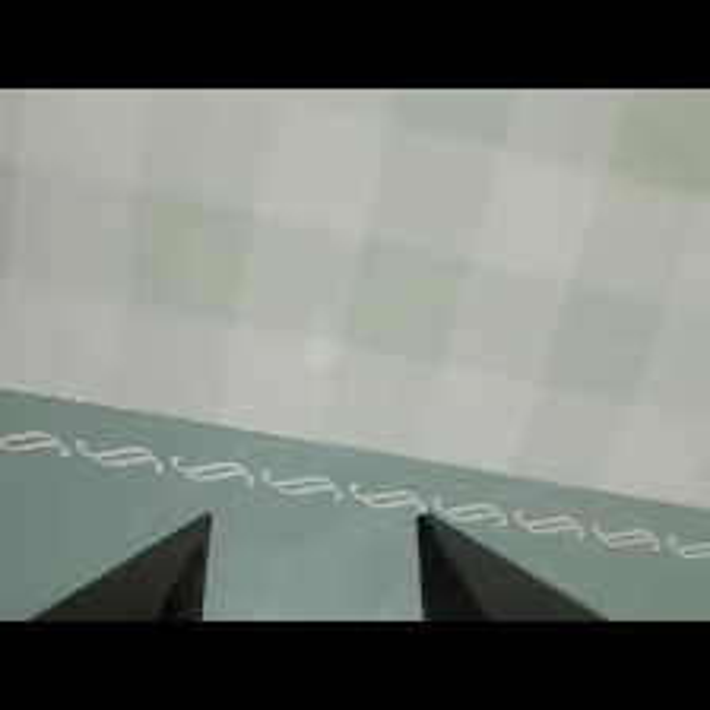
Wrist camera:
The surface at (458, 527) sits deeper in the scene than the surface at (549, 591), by 17.2 cm.
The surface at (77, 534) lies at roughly 29.7 cm from the camera.
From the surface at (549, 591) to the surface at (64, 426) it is 19.9 cm.
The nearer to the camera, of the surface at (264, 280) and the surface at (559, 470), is the surface at (264, 280).
